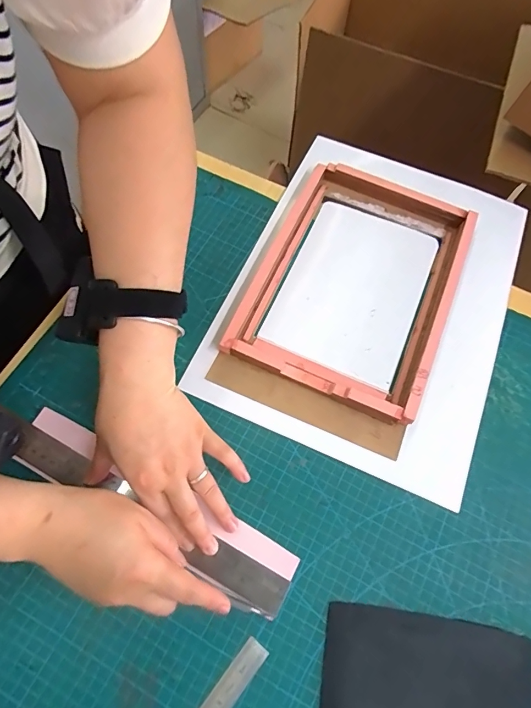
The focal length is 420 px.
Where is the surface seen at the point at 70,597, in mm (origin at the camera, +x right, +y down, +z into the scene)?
(-164, 204, 352)

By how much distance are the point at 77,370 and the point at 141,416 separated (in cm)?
14.9

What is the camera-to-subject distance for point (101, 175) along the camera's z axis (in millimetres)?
287

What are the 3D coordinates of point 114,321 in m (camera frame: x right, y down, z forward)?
(-0.110, -0.024, 0.305)

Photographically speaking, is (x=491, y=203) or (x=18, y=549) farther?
(x=491, y=203)

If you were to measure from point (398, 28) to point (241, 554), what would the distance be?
1480mm

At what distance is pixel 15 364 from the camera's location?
17.40 inches

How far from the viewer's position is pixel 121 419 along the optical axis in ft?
1.051

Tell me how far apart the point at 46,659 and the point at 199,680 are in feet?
0.401

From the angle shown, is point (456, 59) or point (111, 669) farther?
point (456, 59)

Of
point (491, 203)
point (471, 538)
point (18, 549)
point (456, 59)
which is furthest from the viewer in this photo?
point (456, 59)

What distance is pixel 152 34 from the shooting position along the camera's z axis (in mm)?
241

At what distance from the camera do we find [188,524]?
33.7cm

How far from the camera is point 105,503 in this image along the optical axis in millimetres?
298

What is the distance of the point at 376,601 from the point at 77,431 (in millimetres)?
311

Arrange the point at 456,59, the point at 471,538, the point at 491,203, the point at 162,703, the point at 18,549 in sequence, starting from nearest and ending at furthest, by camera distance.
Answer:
the point at 18,549 → the point at 162,703 → the point at 471,538 → the point at 491,203 → the point at 456,59

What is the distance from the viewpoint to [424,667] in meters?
0.343

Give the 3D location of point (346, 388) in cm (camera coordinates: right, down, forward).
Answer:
(8.0, 3.4, 41.3)

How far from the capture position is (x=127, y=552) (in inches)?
11.13

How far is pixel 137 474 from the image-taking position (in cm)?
32.6

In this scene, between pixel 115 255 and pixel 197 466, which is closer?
pixel 115 255

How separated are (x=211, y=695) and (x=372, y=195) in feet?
1.774

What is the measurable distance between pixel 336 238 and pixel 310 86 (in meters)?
0.749
